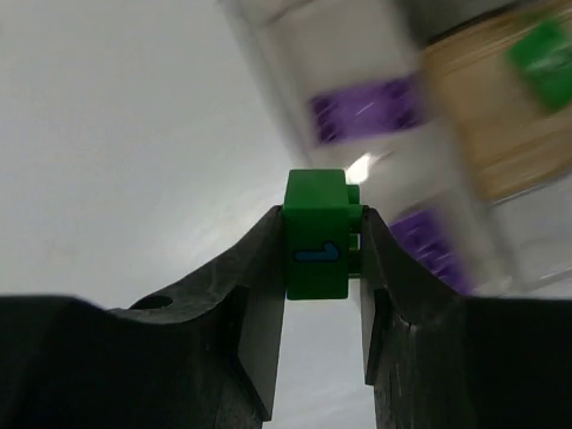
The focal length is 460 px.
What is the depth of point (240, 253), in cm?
10.1
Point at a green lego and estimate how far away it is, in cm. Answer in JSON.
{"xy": [316, 233], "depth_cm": 13.3}
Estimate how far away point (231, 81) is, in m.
0.309
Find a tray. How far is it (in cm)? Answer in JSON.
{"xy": [261, 10], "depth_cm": 27.9}
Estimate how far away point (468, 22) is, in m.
0.281
